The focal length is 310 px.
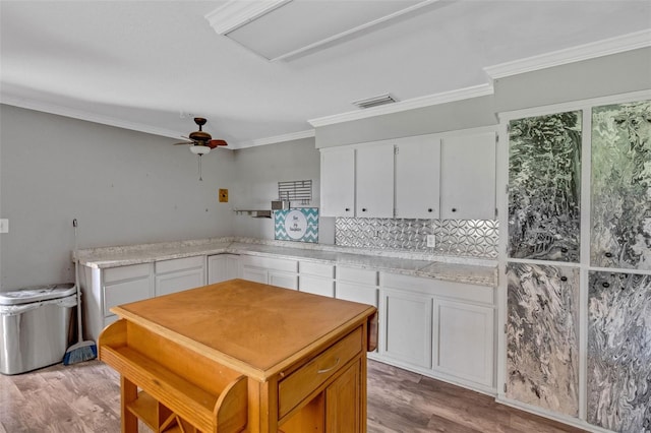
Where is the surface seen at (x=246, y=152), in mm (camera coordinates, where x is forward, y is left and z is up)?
(4773, 1210, 976)

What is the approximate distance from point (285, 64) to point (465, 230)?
2.13m

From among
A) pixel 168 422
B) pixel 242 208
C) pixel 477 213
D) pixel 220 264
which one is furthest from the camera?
pixel 242 208

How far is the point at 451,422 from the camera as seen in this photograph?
6.79ft

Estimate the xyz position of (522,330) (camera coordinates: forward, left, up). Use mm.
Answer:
(2172, -1374, -799)

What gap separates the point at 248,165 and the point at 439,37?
3.46m

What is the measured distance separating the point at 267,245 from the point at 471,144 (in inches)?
116

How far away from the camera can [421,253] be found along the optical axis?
314 centimetres

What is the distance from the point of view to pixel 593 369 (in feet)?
6.45

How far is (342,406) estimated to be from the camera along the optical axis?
53.8 inches

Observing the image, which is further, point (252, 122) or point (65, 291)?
point (252, 122)

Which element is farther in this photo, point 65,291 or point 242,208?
point 242,208

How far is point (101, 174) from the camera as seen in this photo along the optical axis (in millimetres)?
3494

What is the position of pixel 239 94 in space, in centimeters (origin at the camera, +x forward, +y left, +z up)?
(274, 76, 108)

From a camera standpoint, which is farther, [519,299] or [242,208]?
[242,208]

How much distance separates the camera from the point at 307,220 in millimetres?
4105

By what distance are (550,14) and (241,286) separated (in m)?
2.31

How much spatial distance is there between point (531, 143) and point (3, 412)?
13.4 ft

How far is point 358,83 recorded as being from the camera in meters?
2.52

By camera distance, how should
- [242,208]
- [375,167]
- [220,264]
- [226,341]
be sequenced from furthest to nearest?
[242,208], [220,264], [375,167], [226,341]

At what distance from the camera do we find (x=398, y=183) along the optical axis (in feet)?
10.1

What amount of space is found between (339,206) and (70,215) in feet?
9.35

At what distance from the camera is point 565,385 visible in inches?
80.7
